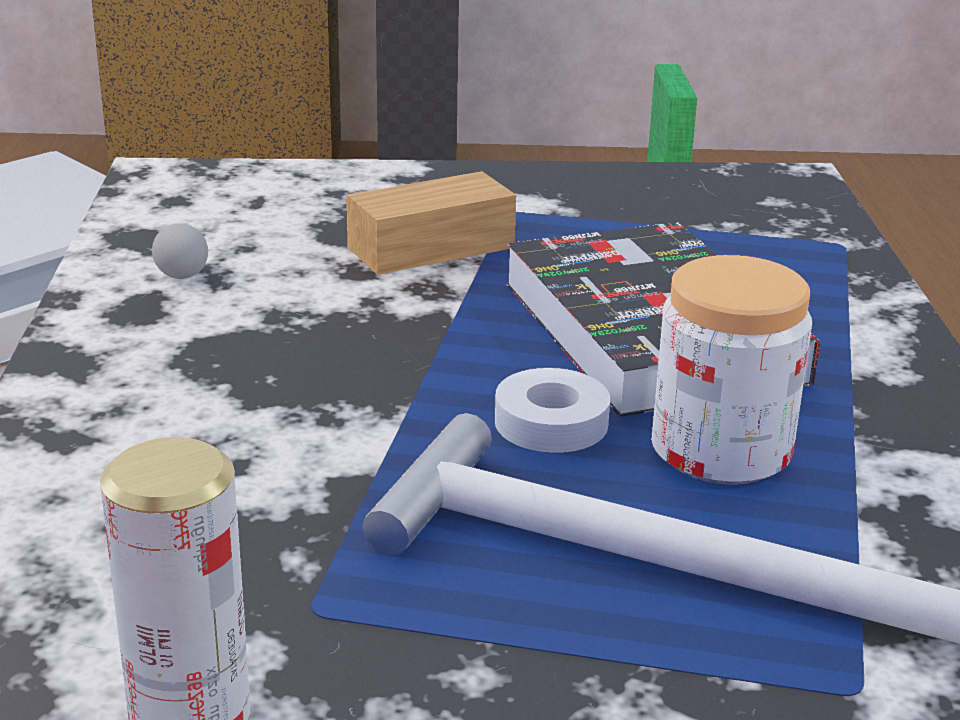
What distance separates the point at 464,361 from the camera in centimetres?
95.1

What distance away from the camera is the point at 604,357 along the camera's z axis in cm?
90.6

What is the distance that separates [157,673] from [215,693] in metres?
0.027

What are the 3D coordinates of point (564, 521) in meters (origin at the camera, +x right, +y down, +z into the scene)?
(0.044, 0.084, 0.760)

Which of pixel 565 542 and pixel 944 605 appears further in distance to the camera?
pixel 565 542

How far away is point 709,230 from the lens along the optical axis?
3.783 feet

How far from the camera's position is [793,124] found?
11.619 ft

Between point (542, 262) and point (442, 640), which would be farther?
point (542, 262)

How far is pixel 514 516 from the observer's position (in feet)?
2.530

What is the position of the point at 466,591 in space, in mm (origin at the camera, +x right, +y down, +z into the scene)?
(-7, 117, 735)

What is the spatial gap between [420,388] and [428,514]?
16.1 cm

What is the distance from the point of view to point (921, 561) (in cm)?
76.8

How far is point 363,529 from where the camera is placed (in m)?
0.760

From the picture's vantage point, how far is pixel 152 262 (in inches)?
42.47

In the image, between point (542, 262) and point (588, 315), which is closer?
point (588, 315)

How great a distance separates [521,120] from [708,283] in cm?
279.2

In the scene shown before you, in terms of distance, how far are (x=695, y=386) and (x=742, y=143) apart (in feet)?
9.404
